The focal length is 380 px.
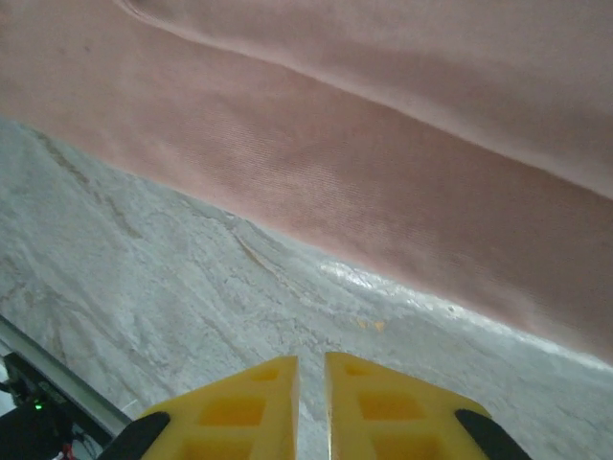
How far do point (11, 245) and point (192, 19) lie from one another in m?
0.307

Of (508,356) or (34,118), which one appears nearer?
(508,356)

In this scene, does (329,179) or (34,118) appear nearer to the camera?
(329,179)

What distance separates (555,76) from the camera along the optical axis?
91 mm

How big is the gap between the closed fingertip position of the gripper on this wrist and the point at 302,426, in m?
0.108

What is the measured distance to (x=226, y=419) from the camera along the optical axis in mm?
72

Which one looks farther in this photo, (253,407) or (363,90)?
(363,90)

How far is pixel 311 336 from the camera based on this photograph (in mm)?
162

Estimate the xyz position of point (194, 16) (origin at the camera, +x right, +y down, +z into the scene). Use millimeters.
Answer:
(-41, -78, 136)

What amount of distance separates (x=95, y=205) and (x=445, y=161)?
21.0cm

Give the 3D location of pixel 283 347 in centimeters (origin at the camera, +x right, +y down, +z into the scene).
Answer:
(-1.1, 5.4, 17.3)

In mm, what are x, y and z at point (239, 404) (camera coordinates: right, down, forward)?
(-13, 34, 72)

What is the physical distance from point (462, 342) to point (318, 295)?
0.185 ft

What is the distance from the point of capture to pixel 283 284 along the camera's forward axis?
16.3cm

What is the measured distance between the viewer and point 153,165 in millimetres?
175

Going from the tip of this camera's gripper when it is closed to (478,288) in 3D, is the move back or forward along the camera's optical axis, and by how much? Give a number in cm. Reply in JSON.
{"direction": "forward", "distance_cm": 2.2}

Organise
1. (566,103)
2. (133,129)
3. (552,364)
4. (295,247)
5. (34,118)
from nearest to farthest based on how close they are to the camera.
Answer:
(566,103) → (552,364) → (295,247) → (133,129) → (34,118)

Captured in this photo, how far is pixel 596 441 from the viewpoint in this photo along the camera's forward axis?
0.111 meters

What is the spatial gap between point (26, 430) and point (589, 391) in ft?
1.424

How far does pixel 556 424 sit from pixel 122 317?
0.245m

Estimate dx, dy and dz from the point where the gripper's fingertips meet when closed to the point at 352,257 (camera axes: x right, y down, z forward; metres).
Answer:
(0.015, -0.026, 0.039)

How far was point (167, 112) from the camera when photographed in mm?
161

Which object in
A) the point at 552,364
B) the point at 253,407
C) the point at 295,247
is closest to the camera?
the point at 253,407

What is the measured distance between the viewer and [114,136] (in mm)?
184

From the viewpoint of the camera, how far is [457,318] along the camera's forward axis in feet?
0.407

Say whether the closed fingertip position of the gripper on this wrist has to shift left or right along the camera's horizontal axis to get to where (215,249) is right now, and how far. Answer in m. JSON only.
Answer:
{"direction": "left", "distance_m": 0.045}

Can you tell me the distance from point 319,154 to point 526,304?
0.264 ft
